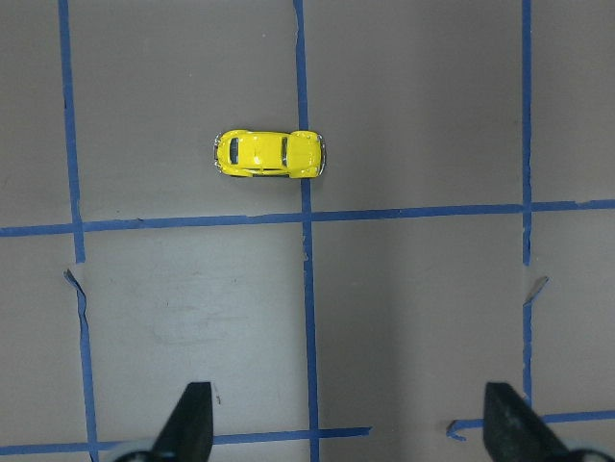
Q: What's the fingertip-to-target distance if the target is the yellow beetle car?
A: Around 32 cm, I'd say.
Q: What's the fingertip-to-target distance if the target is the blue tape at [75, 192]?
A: Around 41 cm, I'd say.
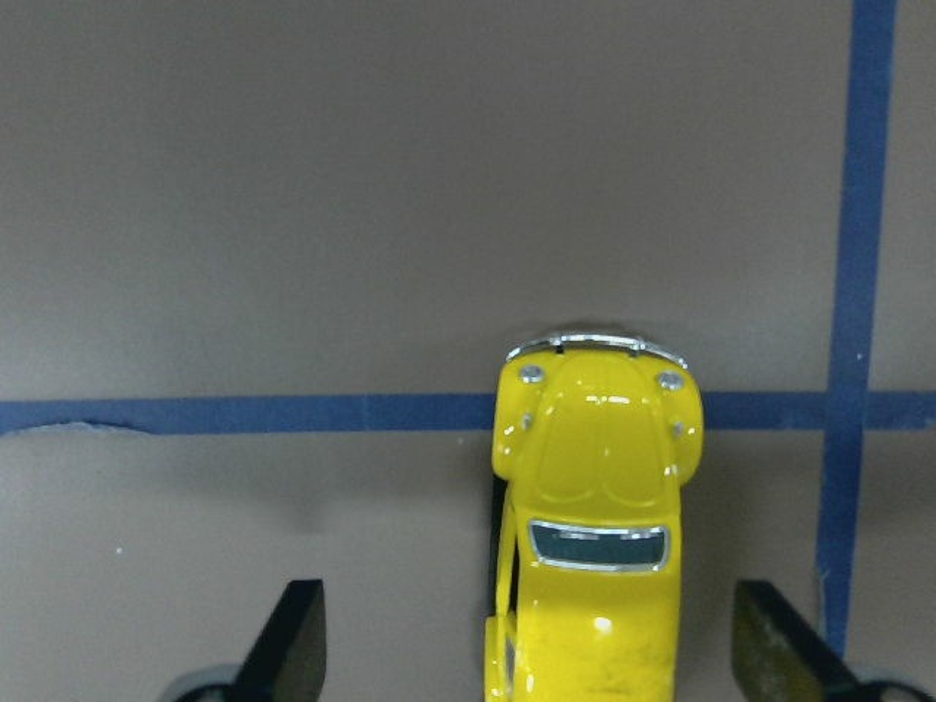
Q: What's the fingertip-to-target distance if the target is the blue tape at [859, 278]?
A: Around 11 cm, I'd say.
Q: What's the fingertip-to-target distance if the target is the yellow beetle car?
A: Around 5 cm, I'd say.
